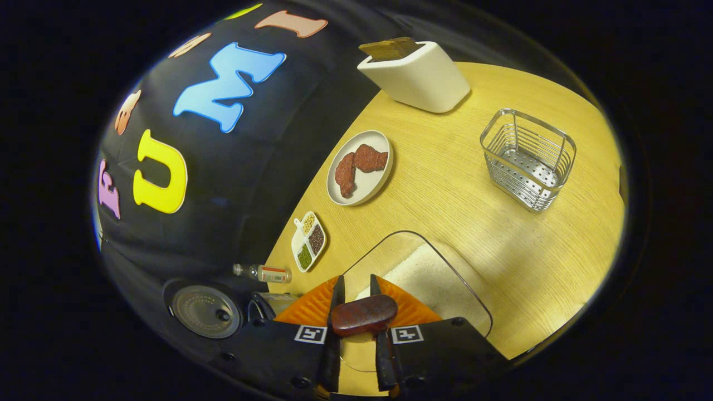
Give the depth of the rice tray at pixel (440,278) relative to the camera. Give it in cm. Somewhere near 21.5 cm.
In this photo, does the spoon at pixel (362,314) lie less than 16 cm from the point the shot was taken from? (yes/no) yes
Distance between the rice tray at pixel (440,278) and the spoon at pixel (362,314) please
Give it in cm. Best guess: 19.5 cm.
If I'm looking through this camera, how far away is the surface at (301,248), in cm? About 49.6 cm.
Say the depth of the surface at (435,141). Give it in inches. It's roughly 11.9 in from the lens.
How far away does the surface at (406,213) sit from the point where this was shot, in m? About 0.307 m.
